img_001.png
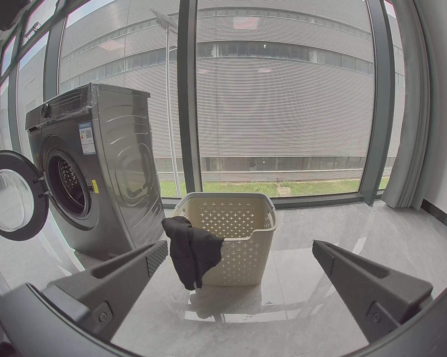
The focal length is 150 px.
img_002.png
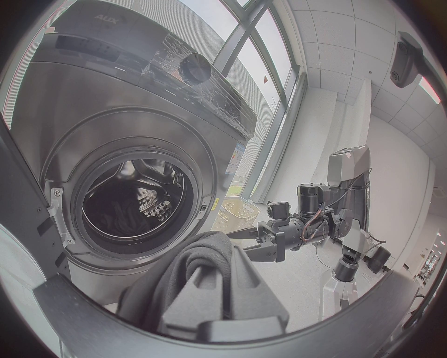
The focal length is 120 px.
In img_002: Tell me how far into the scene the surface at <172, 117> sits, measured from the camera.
20.1 centimetres.
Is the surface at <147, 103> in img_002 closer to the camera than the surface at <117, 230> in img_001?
Yes.
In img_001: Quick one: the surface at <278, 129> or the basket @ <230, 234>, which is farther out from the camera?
The surface at <278, 129>.
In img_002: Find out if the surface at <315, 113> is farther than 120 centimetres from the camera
Yes.
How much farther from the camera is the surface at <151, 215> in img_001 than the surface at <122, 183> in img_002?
40.1 centimetres.
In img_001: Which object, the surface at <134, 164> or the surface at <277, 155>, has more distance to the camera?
The surface at <277, 155>.
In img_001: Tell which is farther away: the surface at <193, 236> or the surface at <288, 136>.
The surface at <288, 136>.
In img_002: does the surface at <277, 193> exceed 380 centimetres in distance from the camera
No.
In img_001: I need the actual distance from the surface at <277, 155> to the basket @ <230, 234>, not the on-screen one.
63.1 centimetres.
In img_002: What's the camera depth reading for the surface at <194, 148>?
27.5 centimetres.
